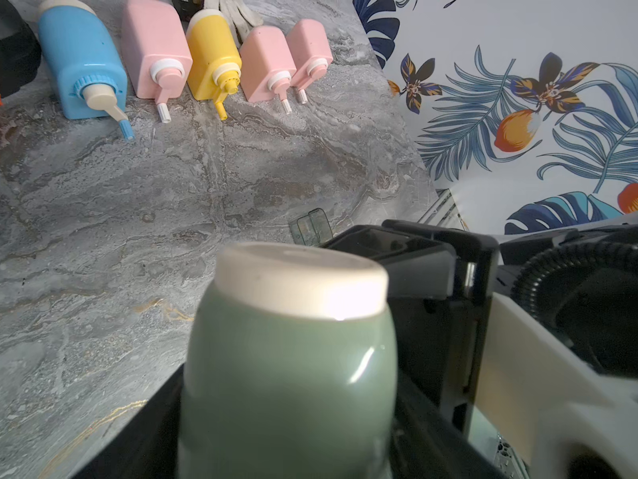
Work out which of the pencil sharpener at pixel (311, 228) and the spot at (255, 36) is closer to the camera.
spot at (255, 36)

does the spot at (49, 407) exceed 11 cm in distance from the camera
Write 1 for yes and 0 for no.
1

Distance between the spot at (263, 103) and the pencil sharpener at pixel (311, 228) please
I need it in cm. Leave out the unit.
20.4

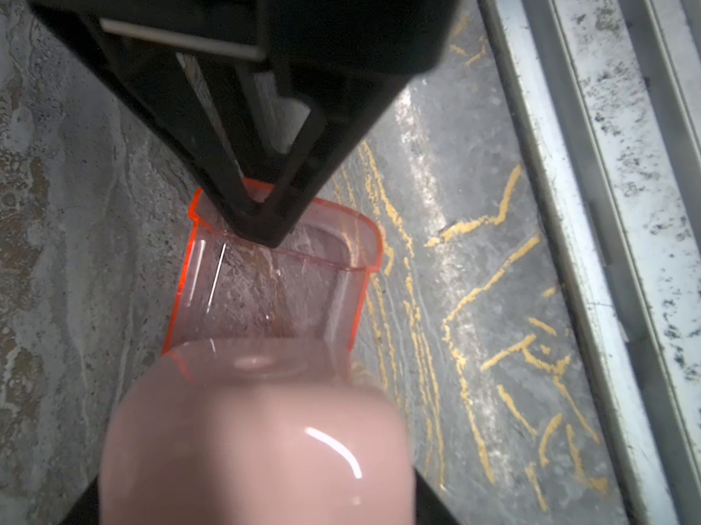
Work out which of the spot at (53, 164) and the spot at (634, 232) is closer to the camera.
spot at (53, 164)

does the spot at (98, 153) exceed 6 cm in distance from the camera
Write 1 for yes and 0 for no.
1

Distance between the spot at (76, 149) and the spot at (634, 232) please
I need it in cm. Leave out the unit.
19.7

